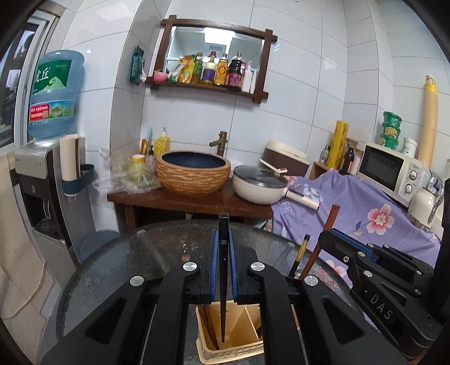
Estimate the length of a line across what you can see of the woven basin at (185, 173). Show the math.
Real size: about 34.4 cm
Edges: (156, 170), (228, 177)
Size in pixels = sqrt((228 - 156)^2 + (177 - 170)^2) = 72 px
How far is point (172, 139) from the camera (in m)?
1.04
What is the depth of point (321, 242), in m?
0.13
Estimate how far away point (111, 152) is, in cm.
66.8
